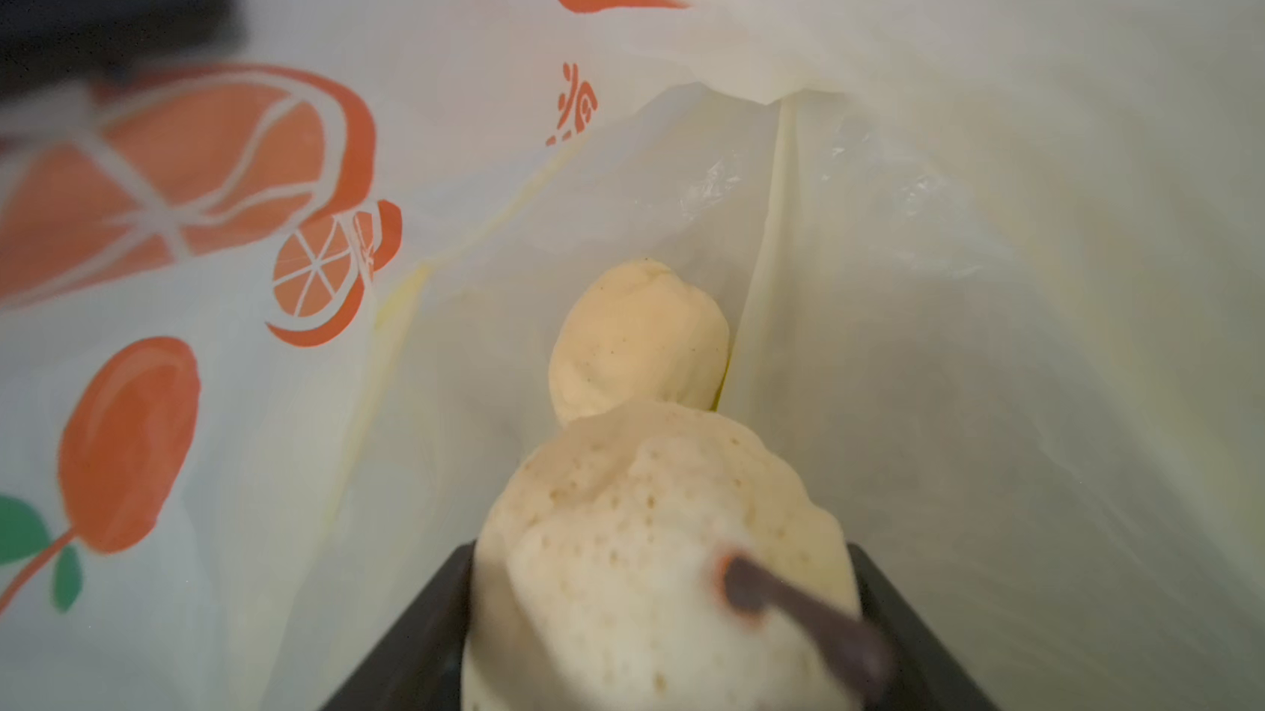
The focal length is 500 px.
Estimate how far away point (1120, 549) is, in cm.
12.8
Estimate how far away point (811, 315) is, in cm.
20.5
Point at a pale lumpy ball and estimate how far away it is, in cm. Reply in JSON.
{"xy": [643, 345], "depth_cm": 17.3}
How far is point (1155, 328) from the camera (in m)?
0.144
